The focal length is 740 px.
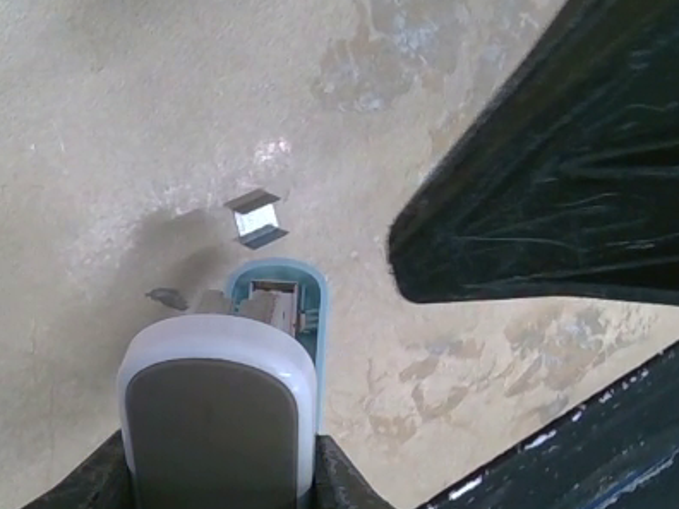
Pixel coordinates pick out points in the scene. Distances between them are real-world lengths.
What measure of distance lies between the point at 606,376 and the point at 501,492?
0.078 m

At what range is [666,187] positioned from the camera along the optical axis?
0.110 meters

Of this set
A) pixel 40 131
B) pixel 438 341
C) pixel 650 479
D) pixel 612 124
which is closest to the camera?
pixel 612 124

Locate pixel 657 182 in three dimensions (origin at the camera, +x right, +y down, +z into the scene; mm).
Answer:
(45, -10, 110)

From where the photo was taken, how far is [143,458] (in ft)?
0.350

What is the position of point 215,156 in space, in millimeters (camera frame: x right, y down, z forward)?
(-38, -29, 223)

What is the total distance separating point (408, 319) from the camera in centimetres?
28.5

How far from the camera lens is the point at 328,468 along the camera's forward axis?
0.114 m

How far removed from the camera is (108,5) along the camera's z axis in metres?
0.195

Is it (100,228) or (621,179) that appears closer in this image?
(621,179)

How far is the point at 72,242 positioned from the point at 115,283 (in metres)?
0.018

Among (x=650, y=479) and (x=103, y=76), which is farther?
(x=650, y=479)

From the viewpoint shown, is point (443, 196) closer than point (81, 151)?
Yes

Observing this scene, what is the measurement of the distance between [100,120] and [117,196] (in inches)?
0.85

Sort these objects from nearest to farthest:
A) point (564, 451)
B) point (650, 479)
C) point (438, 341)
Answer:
point (438, 341) < point (564, 451) < point (650, 479)

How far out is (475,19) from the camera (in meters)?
0.264

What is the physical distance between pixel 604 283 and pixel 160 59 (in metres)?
0.140

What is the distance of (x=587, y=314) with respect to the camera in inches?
13.51

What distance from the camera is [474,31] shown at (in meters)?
0.265

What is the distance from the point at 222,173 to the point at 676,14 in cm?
15.4

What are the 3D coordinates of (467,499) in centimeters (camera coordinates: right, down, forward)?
(5.7, 11.0, 32.9)

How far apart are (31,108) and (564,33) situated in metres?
0.139

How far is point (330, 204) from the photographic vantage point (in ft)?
0.822
